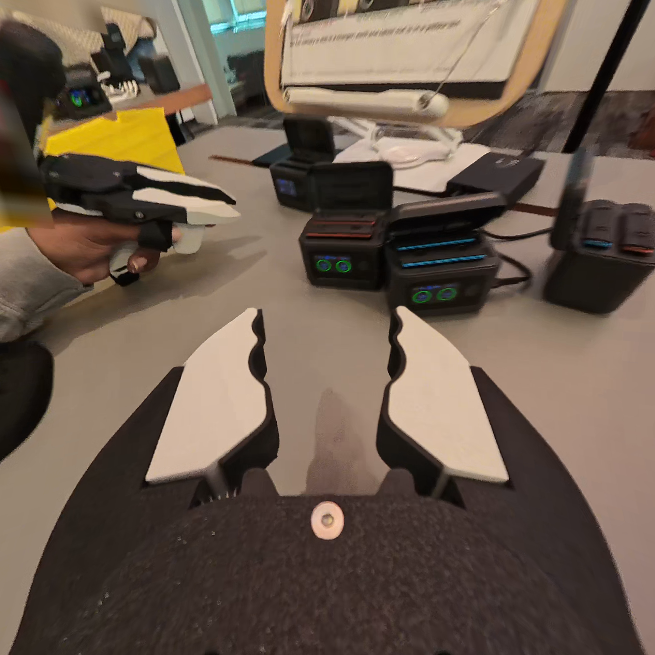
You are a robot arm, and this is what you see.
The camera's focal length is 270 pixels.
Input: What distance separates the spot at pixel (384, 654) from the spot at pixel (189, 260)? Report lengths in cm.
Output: About 36.2 centimeters apart.
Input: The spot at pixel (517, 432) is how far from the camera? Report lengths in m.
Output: The spot at pixel (517, 432) sits about 0.069 meters away.
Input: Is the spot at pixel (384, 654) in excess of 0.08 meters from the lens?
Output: No.
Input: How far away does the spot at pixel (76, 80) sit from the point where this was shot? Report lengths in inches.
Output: Somewhere near 19.5 inches.
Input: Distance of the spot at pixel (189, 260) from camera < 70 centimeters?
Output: Yes.
